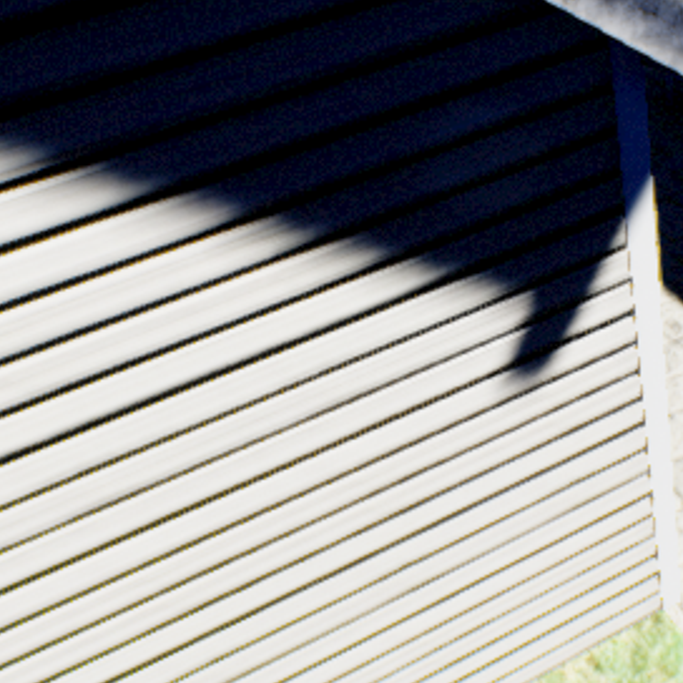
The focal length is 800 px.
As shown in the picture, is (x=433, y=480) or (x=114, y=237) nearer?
(x=114, y=237)

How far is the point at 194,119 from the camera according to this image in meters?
2.44

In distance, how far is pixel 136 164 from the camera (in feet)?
8.09

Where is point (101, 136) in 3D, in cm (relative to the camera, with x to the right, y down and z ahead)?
(-65, -58, 240)

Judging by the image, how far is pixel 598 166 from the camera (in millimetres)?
2865

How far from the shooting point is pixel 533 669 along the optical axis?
439 cm

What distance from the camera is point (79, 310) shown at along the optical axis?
265 centimetres

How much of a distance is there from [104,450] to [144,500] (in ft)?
0.89

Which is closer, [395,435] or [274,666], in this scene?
[395,435]

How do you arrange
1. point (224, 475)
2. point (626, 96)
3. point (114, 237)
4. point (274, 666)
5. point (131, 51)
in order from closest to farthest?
1. point (131, 51)
2. point (114, 237)
3. point (626, 96)
4. point (224, 475)
5. point (274, 666)

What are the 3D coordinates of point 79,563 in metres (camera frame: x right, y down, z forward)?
(-0.91, 0.79, 3.15)

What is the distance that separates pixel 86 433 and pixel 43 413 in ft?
0.50

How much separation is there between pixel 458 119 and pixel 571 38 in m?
0.47

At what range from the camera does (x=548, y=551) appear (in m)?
3.91

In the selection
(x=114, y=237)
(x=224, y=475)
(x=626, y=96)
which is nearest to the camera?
(x=114, y=237)

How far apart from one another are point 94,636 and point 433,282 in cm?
189

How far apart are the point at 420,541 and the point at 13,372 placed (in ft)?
5.92

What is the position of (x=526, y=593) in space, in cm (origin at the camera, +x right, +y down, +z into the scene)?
(96, 128, 403)

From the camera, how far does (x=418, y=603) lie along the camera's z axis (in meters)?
3.82

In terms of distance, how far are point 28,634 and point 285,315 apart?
1.54 m

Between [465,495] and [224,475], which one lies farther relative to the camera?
[465,495]

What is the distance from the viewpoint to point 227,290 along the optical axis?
274cm

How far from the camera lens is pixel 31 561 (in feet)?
10.1
